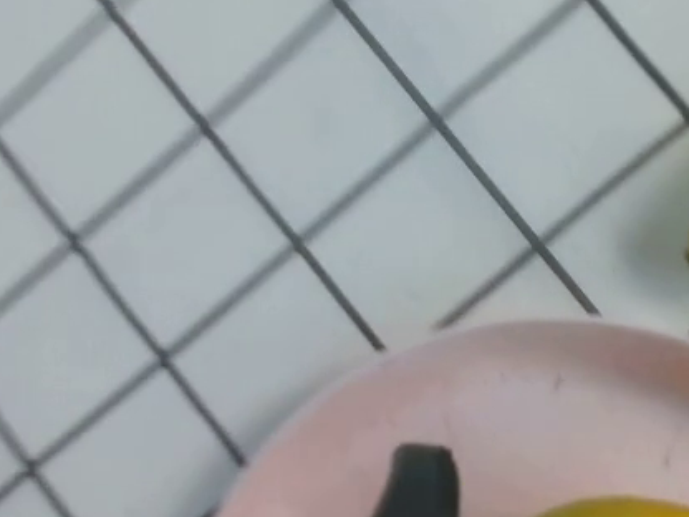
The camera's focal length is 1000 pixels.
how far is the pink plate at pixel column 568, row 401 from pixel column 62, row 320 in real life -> ~141 millimeters
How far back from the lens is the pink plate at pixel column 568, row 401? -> ~246 millimeters
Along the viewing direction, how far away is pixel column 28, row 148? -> ~288 millimeters
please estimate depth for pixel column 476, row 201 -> ~258 millimeters
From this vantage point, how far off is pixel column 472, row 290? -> ~256 millimeters
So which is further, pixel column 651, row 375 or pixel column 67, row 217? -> Pixel column 67, row 217
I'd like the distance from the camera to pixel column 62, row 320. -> ~283 millimeters
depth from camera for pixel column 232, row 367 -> ~270 millimeters
